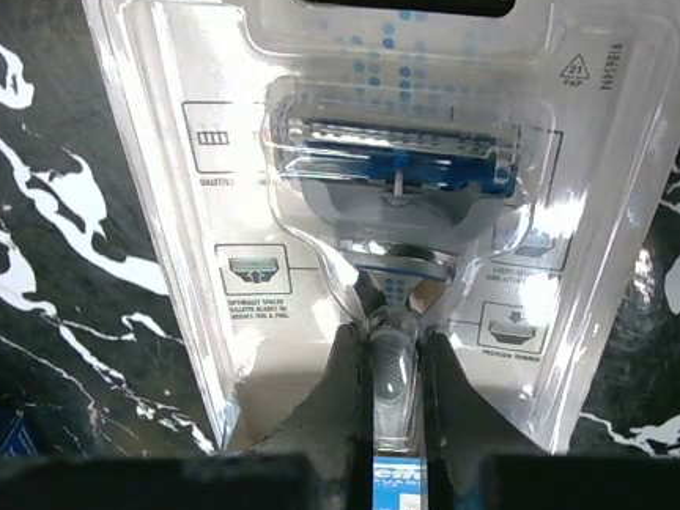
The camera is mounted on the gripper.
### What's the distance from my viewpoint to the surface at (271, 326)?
About 15.9 cm from the camera.

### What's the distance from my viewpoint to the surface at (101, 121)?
About 13.6 cm from the camera.

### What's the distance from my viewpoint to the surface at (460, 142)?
About 10.9 cm from the camera.

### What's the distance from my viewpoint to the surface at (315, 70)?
About 10.9 cm from the camera.

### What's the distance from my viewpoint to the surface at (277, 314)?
About 15.5 cm from the camera.

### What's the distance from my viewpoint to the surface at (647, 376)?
About 14.6 cm from the camera.

